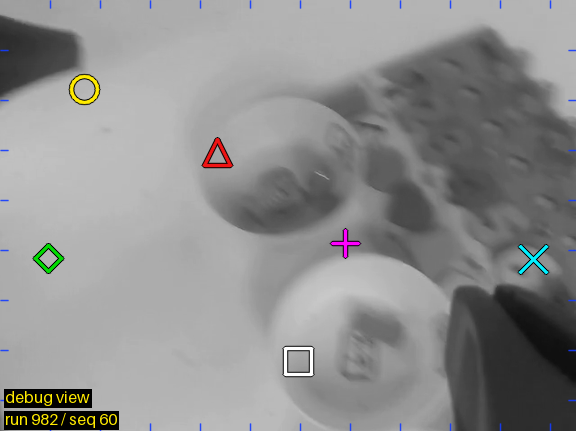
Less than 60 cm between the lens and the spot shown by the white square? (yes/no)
yes
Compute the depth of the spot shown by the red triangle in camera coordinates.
43.4 cm
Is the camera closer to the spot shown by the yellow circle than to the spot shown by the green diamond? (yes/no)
no
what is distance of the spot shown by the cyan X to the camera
40.6 cm
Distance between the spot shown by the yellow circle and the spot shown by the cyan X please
40.9 cm
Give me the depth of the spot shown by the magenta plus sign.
42.5 cm
